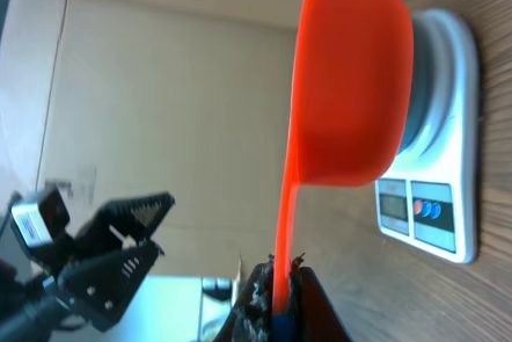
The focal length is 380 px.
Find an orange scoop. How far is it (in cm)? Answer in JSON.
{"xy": [351, 82], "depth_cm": 9.3}
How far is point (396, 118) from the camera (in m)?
0.098
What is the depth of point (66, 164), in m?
1.012
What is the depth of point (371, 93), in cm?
9.4
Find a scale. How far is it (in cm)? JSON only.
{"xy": [426, 187], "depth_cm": 32.9}
